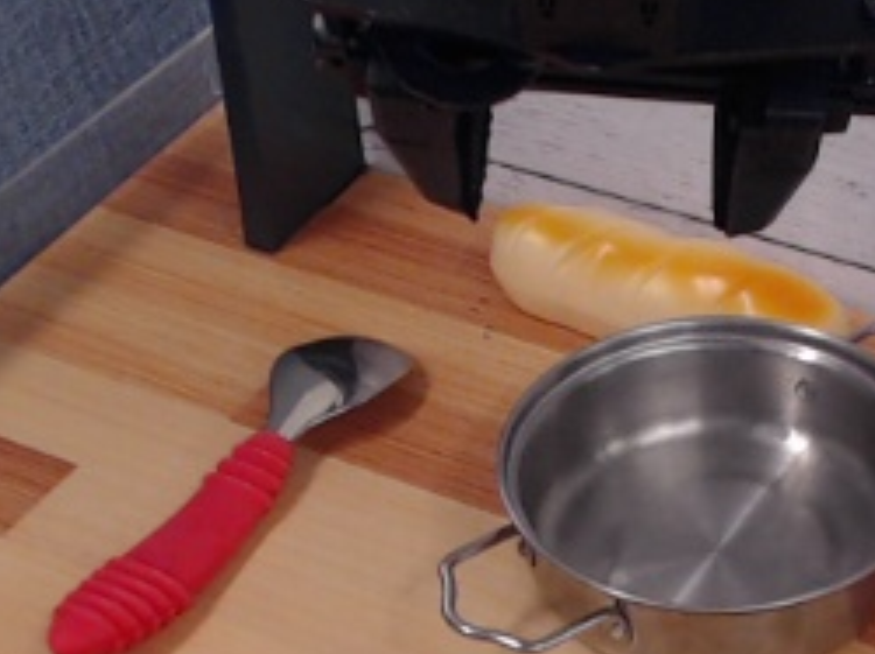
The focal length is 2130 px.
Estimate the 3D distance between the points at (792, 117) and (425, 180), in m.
0.074
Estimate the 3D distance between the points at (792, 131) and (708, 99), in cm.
1.9
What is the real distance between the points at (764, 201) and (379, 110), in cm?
7.4
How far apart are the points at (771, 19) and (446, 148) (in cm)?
6.6
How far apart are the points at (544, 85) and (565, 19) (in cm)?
3.6
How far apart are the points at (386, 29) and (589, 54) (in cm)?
3.8
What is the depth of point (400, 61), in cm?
36.6
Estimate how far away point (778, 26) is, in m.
0.354
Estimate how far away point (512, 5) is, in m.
0.342
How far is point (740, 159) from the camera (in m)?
0.380
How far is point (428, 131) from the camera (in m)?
0.377
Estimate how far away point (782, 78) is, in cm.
36.7
